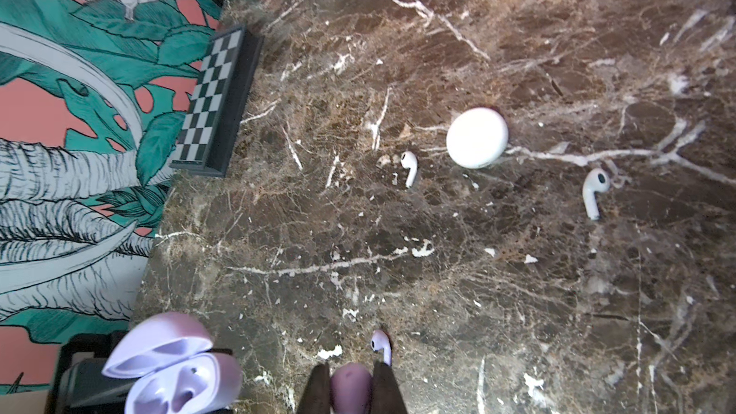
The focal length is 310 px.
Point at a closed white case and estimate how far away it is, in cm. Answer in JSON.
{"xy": [477, 137], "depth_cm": 26.4}
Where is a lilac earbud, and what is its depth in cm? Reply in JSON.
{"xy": [351, 399], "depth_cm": 8.5}
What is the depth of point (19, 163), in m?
0.498
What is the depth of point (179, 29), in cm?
68.1
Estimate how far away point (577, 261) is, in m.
0.218
